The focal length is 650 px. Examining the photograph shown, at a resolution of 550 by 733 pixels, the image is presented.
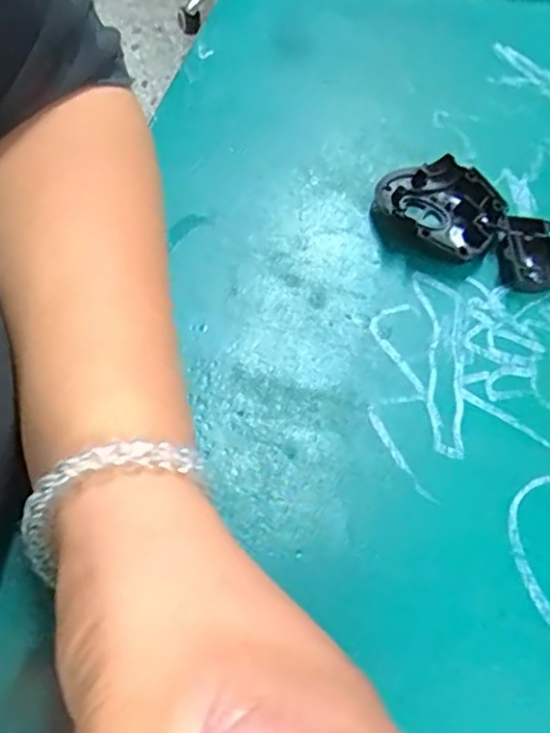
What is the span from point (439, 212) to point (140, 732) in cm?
28.4

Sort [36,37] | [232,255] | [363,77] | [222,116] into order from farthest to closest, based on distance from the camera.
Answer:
1. [363,77]
2. [222,116]
3. [232,255]
4. [36,37]

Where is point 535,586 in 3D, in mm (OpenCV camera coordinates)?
(96, 82, 245)

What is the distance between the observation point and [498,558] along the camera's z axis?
251mm

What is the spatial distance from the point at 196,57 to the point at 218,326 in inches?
7.47

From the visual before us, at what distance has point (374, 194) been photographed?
13.26 inches

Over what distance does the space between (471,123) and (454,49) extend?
0.077 meters

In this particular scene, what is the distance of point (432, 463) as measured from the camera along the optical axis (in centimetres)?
26.7

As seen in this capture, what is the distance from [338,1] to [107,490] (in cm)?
39.1

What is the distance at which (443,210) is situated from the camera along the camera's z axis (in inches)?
13.32

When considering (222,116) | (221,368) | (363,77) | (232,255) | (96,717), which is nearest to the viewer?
(96,717)

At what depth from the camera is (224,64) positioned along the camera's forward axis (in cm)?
39.5

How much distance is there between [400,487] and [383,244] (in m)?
0.127

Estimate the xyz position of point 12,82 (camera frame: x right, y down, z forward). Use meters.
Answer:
(-0.093, -0.100, 0.228)

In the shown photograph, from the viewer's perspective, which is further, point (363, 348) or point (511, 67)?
point (511, 67)

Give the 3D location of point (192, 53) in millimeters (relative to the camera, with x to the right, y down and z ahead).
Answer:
(-50, -184, 392)

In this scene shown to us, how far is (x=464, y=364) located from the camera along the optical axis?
29.6cm

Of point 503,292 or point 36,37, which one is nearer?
point 36,37

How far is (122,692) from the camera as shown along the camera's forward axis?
12.4 cm

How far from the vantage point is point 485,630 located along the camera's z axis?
23.7 centimetres

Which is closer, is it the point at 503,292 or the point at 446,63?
the point at 503,292

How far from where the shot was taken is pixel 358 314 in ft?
0.994

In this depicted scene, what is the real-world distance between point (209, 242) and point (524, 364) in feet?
0.511
